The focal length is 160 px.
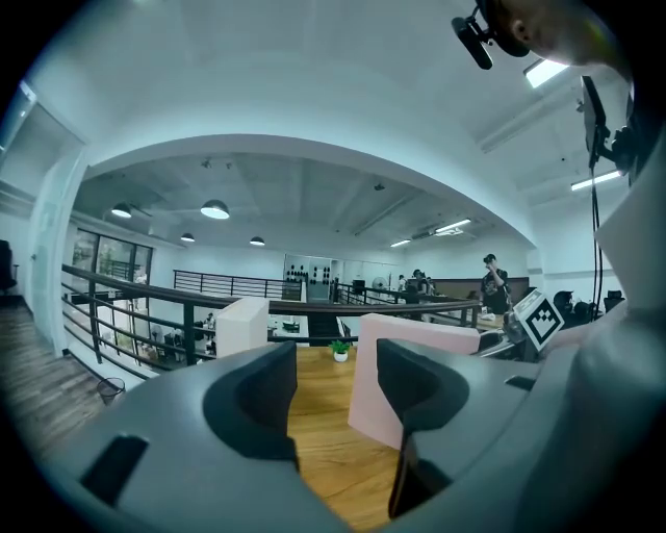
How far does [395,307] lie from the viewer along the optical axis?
42.91 inches

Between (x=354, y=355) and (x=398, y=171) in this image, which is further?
(x=398, y=171)

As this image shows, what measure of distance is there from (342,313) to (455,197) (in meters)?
1.696

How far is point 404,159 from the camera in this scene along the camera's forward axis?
44.85 inches

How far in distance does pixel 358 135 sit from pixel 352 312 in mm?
1362

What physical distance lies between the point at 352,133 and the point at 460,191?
1.240 metres

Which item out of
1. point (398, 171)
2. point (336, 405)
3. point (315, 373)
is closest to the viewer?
point (336, 405)

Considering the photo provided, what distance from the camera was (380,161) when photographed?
3.669 ft

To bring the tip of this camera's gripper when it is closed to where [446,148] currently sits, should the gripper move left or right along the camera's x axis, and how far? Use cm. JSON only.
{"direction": "right", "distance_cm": 132.0}

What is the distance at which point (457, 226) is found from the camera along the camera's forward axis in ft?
12.393

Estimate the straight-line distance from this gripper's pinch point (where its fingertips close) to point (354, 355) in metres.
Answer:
0.778

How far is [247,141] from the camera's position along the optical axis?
0.911 meters

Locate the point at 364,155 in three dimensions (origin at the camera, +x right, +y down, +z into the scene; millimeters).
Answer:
(240, -849, 1072)

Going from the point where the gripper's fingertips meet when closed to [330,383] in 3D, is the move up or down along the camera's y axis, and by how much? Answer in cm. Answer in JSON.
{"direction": "down", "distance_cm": 39.8}

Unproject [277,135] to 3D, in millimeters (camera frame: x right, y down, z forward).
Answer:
(-403, -919, 902)

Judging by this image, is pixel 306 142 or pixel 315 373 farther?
pixel 306 142

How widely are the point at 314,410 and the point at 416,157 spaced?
183.1 centimetres

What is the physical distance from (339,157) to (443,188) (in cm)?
108.3

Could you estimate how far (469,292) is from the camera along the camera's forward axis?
13.342 feet

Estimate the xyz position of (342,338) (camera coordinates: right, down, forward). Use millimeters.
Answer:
(60, 496, 988)

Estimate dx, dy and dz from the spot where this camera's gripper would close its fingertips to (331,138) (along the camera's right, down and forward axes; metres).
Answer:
(-0.026, -0.995, 0.886)

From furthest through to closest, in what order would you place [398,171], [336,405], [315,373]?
[398,171], [315,373], [336,405]

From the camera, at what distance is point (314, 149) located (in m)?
1.043

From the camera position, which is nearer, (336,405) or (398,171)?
(336,405)

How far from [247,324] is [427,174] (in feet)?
5.416

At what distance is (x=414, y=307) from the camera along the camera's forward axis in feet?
3.686

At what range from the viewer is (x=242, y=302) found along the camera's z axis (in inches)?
13.89
